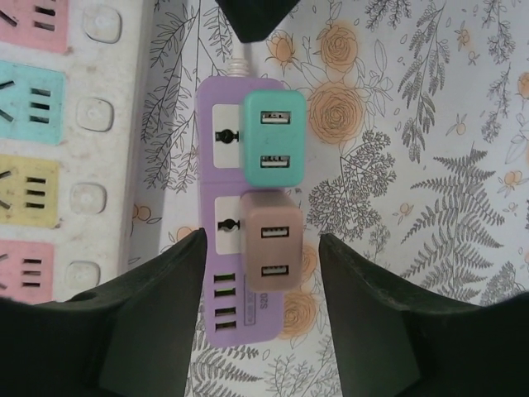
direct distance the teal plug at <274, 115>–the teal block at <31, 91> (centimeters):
11.5
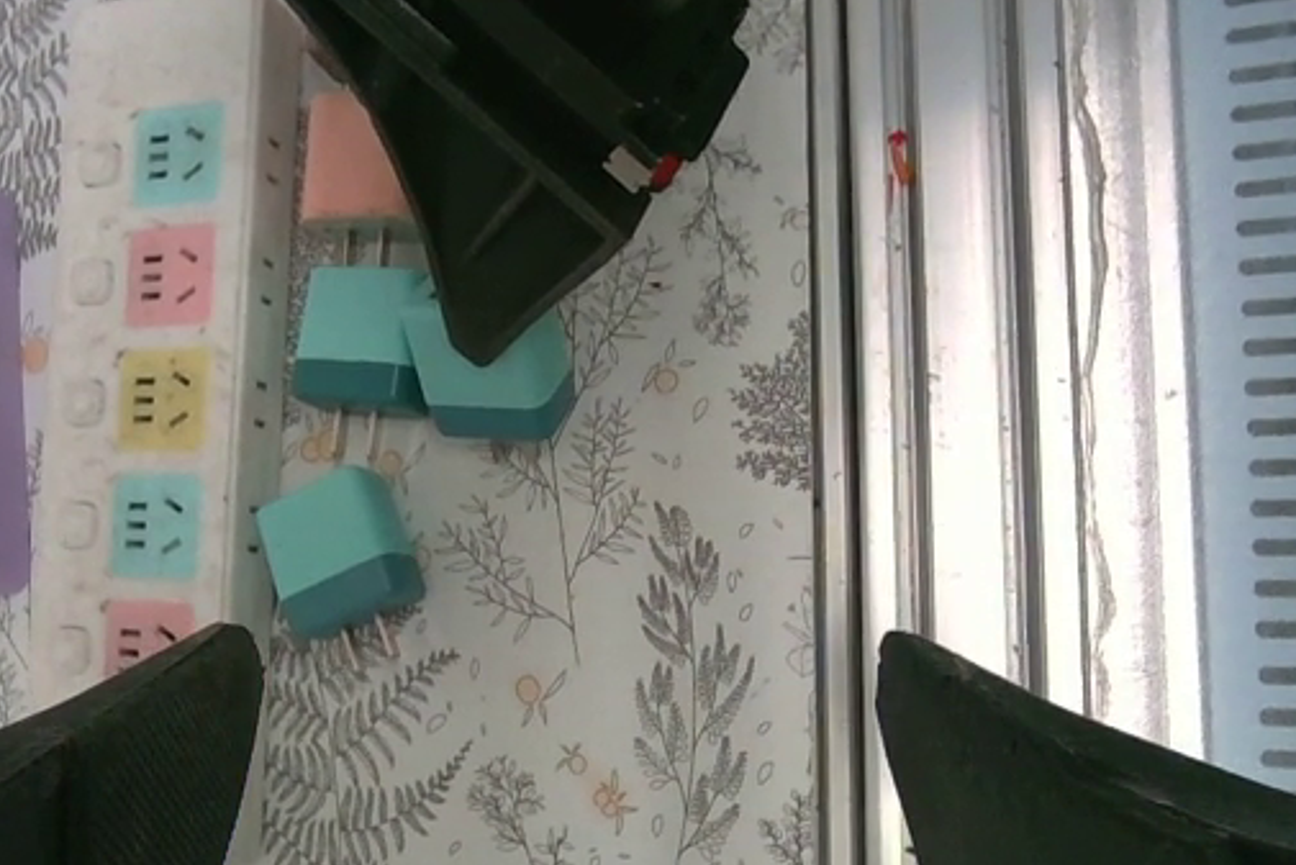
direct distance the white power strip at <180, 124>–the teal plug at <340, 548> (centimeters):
15.6
